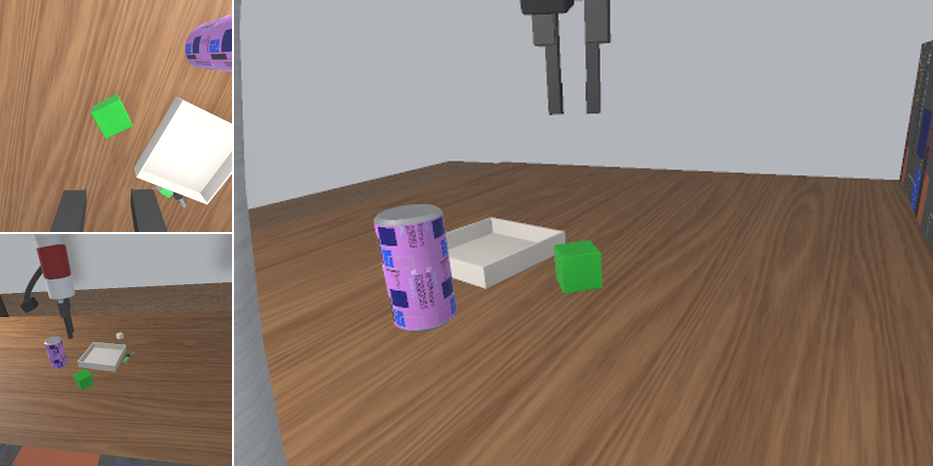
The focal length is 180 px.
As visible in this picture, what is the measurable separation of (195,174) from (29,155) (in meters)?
0.33

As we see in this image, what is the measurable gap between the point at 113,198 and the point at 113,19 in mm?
335

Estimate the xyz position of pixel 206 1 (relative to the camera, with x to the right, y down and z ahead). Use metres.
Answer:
(0.134, -0.170, 0.263)

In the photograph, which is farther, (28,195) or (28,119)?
(28,195)

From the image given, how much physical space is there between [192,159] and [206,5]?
26.2 cm

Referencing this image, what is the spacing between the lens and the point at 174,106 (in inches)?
11.68

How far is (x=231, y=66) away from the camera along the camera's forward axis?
0.19 m

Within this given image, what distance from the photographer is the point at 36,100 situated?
0.968ft

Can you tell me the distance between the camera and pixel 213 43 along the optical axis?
0.20 m

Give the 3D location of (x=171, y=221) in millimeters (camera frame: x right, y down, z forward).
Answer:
(124, 237, 397)

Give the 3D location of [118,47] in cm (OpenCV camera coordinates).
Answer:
(0.4, -10.8, 27.6)

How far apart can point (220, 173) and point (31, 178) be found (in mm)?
370

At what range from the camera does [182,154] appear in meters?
0.34

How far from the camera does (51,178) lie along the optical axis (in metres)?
0.34

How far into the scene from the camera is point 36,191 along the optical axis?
352 millimetres

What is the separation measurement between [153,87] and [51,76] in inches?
6.71

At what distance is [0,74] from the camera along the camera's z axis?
27.9cm

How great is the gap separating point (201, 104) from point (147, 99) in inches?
3.87

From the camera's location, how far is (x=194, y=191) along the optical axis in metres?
0.37
